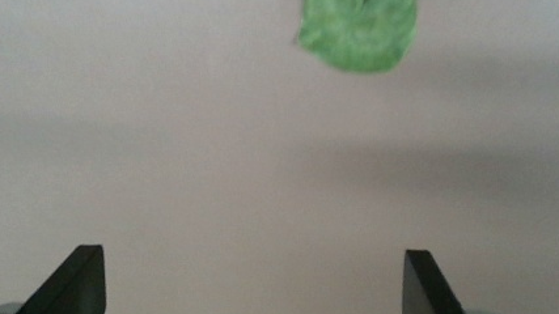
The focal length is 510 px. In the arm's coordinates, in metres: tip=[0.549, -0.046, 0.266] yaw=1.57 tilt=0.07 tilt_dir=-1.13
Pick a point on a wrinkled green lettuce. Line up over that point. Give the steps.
Wrinkled green lettuce: pixel (359, 1)
Going straight down, the gripper lands at: (296, 119)
Error right in the picture ≈ 0.052 m
Error up in the picture ≈ 0.096 m
Picture right, in the arm's axes = (cos(yaw), sin(yaw)) = (cos(1.57), sin(1.57)) = (0.001, 1.000)
Picture up, in the arm's axes = (-sin(yaw), cos(yaw)) = (-1.000, 0.001)
Move = error right * picture right + error up * picture up = 0.052 * (0.001, 1.000) + 0.096 * (-1.000, 0.001) = (-0.096, 0.052) m
Goal = tip + move = (0.549, -0.046) + (-0.096, 0.052) = (0.453, 0.006) m
Length of the move = sqrt((-0.096)^2 + 0.052^2) = 0.109 m
Lined up to begin with (within 0.02 m)? 0.109 >= 0.02, so no
